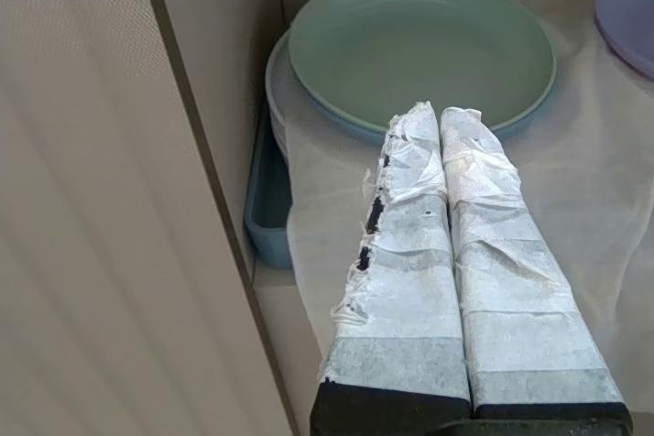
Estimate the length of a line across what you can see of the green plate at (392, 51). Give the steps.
Actual size ≈ 18.9 cm
Opposite edges: (289, 54), (552, 48)
Size in pixels = √((552 − 289)² + (54 − 48)²) = 263 px
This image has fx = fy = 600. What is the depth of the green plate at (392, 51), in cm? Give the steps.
Distance from the camera = focal length × actual size / size in pixels = 600 × 18.9 / 263 = 43.1 cm
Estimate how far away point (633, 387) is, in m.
0.457
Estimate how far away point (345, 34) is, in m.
0.458
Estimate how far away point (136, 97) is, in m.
0.257
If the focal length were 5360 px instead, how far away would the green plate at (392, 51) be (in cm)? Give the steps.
Distance from the camera = focal length × actual size / size in pixels = 5360 × 18.9 / 263 = 385.2 cm
